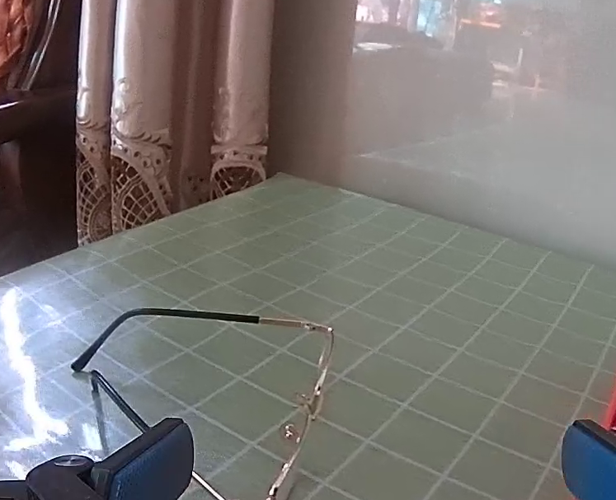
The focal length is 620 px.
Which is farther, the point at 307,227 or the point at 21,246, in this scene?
the point at 21,246

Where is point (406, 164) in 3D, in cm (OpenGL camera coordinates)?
(9.4, 8.3, -58.6)

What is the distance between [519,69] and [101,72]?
39.5 centimetres

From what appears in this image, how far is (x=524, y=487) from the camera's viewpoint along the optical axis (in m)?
0.225

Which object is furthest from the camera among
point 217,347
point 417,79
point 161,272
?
point 417,79

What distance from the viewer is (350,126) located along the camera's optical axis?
615 millimetres

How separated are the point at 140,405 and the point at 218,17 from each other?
44.7 cm

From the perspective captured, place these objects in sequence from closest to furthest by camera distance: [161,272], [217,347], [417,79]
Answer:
[217,347]
[161,272]
[417,79]

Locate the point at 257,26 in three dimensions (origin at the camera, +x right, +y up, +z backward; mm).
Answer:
(-52, 217, -573)

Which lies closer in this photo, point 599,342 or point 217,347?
point 217,347

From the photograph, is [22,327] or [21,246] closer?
[22,327]

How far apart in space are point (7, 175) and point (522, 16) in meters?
0.581

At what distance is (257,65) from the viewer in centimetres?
58.8

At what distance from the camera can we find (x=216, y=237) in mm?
446

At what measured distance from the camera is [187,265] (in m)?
0.398

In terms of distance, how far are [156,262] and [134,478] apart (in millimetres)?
299

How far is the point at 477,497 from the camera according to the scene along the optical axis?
0.220 metres

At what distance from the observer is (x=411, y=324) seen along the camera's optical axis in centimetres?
34.9

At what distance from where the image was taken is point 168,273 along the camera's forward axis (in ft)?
1.264

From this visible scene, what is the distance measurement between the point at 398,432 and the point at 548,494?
0.231ft

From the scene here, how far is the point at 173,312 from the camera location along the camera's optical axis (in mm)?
314

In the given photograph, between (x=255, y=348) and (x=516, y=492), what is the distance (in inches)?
5.86

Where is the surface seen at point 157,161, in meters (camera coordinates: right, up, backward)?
(-0.150, 0.088, -0.597)
